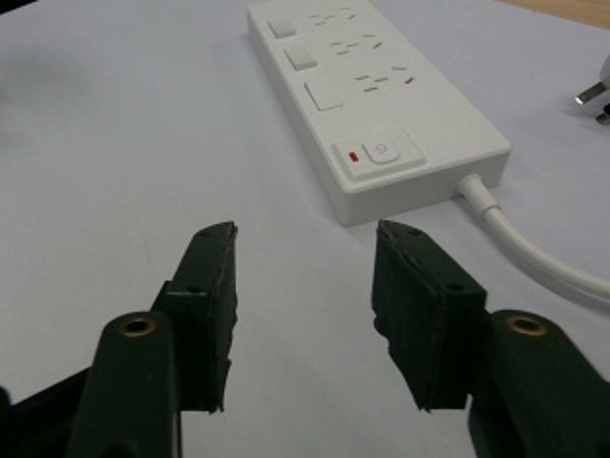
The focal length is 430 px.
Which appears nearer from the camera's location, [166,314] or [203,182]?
[166,314]

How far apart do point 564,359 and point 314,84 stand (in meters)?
0.215

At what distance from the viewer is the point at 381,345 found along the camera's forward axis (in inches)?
6.91

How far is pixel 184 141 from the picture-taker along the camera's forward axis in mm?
264

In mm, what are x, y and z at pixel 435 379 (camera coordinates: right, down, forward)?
(23, 27, 78)

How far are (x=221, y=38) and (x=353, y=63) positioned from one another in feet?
0.469

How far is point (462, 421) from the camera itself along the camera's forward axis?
15.7cm

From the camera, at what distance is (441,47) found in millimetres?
314

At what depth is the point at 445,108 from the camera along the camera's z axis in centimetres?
22.9

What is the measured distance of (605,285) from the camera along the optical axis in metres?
0.176

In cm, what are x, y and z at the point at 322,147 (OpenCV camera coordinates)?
(0.8, -4.1, 21.6)

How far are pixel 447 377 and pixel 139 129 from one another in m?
0.257

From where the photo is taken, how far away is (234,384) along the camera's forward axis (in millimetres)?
167

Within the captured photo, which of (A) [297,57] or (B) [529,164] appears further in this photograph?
(A) [297,57]

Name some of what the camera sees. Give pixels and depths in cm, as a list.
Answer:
- white plastic four-outlet power strip [375,102]: 23.5 cm

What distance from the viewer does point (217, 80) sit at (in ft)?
1.005

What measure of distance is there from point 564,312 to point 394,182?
0.288ft

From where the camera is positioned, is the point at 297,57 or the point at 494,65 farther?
the point at 494,65
